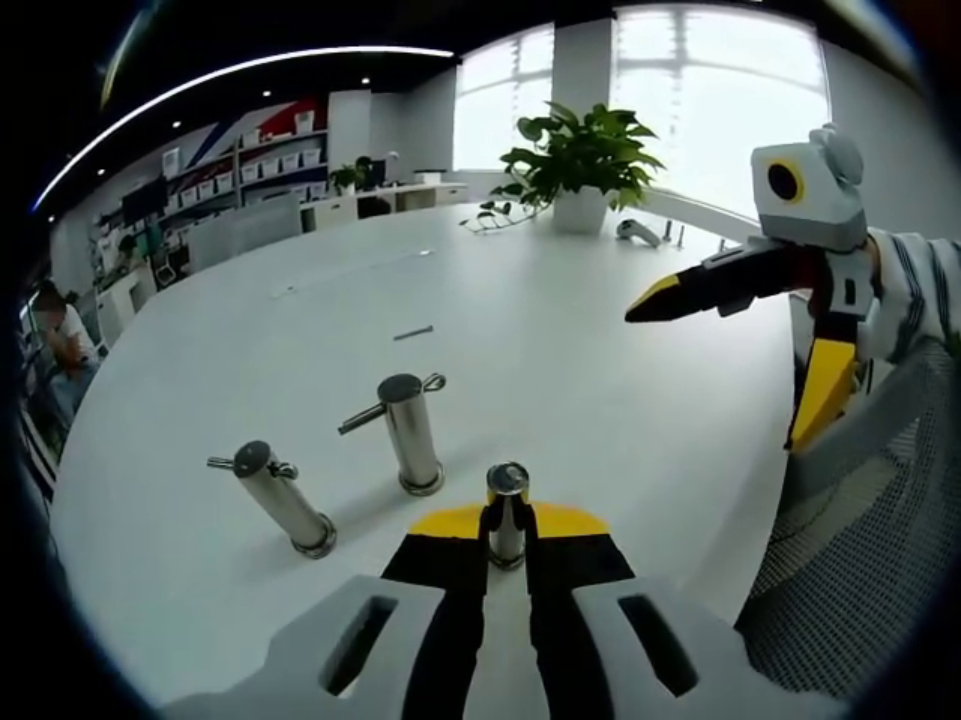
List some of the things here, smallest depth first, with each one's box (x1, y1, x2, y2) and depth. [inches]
- green potted plant: [461, 102, 664, 234], 24.0 in
- green potted plant: [330, 164, 359, 195], 98.8 in
- white storage bin: [281, 153, 300, 172], 128.5 in
- white storage bin: [308, 183, 327, 201], 150.2 in

